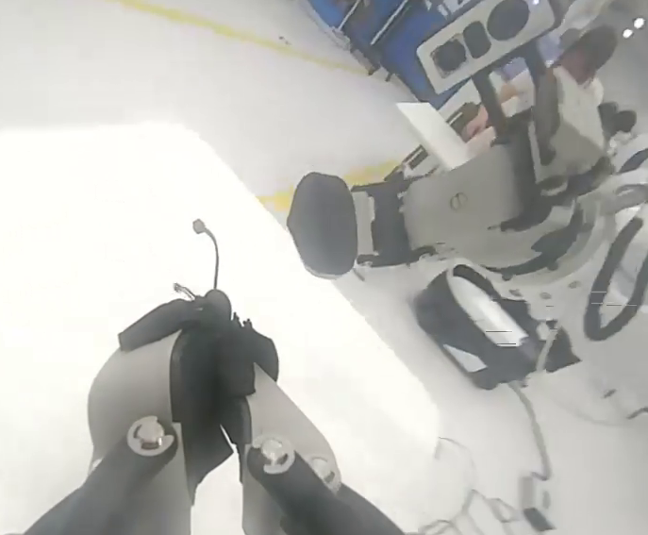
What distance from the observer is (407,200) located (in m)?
0.257

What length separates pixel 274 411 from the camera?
0.101 m

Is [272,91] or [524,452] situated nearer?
[524,452]

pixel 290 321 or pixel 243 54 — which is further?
pixel 243 54

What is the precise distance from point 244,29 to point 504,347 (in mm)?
3129

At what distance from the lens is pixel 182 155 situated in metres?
0.611

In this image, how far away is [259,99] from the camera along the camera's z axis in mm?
3059

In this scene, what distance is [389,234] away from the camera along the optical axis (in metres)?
0.259

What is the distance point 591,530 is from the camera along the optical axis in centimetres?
236.1

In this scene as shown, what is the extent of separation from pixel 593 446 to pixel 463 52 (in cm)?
353.1

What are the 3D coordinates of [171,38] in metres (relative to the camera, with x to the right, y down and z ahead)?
(-0.936, -1.322, 2.617)

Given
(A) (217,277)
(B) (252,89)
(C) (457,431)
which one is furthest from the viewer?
(B) (252,89)

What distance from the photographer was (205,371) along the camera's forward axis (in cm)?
11.7

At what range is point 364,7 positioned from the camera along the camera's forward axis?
19.865 feet

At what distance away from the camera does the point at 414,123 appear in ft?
7.390

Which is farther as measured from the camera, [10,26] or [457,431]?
[457,431]

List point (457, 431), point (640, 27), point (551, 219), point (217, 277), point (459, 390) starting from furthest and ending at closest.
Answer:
point (640, 27), point (459, 390), point (457, 431), point (217, 277), point (551, 219)

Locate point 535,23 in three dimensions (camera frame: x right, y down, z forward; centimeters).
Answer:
(9.6, -11.4, 26.5)

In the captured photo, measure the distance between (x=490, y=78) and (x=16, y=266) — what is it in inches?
14.11

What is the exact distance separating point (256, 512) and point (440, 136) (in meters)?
2.514

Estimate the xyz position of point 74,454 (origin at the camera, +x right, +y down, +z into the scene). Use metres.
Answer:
(-0.172, 0.129, 0.244)

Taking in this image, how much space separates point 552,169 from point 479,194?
0.028 m

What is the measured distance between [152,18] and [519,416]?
3.159 metres
